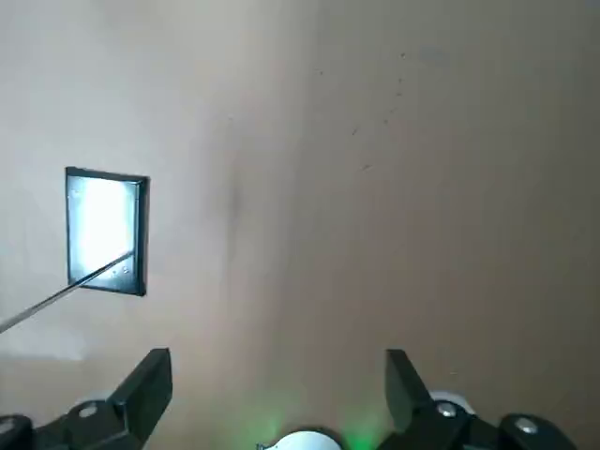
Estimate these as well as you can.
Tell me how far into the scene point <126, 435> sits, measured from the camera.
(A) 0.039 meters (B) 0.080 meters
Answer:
B
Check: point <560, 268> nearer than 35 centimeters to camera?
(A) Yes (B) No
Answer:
B
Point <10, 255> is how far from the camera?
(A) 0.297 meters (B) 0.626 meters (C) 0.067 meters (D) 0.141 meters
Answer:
B
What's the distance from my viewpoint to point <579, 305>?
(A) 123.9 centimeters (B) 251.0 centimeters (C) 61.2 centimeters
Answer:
C
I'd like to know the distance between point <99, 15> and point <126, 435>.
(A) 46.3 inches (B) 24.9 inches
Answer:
B
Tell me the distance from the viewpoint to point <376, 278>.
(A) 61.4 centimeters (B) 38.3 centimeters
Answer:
A
